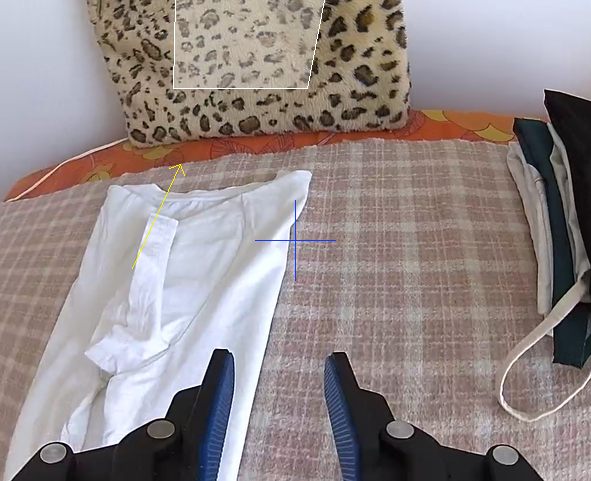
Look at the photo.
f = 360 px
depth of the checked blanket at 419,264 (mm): 262
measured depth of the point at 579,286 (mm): 175
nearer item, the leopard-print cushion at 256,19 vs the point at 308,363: point at 308,363
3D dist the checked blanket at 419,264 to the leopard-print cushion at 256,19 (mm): 289
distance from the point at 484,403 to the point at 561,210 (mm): 150
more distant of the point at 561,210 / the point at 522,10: point at 522,10
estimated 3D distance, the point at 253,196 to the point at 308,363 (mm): 162
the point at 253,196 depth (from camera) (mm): 328
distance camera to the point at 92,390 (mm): 241
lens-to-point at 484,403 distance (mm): 191
